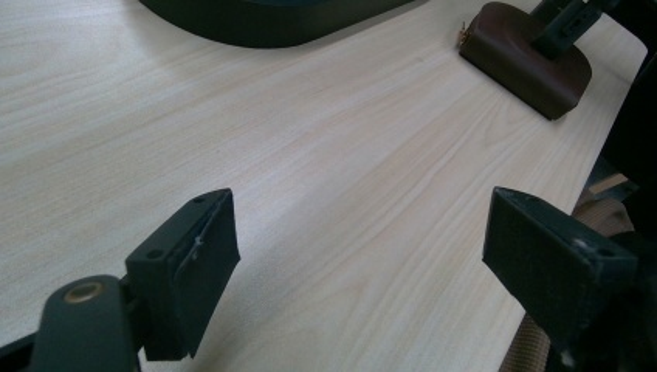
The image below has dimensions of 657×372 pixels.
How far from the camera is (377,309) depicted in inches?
5.89

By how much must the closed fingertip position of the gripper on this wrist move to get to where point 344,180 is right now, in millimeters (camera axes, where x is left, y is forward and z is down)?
(1, 64, -10)

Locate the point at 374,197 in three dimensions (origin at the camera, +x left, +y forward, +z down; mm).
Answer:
(-24, 179, 6)

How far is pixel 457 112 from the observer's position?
23.9 cm

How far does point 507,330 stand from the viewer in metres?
0.165

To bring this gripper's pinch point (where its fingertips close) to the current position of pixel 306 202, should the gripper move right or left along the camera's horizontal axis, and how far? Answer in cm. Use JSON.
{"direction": "left", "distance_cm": 2.1}

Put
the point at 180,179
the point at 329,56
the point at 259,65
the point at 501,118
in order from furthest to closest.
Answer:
the point at 501,118, the point at 329,56, the point at 259,65, the point at 180,179

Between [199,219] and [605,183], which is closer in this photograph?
[199,219]

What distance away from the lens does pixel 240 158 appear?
16.4cm

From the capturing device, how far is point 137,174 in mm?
144

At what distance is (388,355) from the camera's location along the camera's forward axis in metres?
0.141

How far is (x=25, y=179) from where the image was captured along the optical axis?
0.424 feet

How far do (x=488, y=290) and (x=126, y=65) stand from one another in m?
0.218

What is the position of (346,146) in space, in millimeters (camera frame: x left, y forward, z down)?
(-10, 190, -22)

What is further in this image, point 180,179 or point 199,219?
point 180,179

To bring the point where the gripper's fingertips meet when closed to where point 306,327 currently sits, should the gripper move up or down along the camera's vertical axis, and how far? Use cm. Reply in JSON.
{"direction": "down", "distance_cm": 5.0}

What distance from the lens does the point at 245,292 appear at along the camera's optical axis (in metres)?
0.135

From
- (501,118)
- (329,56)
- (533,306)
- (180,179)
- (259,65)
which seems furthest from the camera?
(501,118)

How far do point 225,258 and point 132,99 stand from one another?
113 millimetres

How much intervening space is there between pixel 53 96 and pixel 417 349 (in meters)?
0.196

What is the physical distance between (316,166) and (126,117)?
93 mm

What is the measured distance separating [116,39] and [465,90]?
23.0 centimetres

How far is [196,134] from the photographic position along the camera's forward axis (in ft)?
0.535

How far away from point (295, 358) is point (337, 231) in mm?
58

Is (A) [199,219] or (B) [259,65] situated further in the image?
(B) [259,65]

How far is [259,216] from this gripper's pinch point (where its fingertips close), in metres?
0.057

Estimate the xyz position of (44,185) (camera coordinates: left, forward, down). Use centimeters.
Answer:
(11.1, 13.0, 0.0)
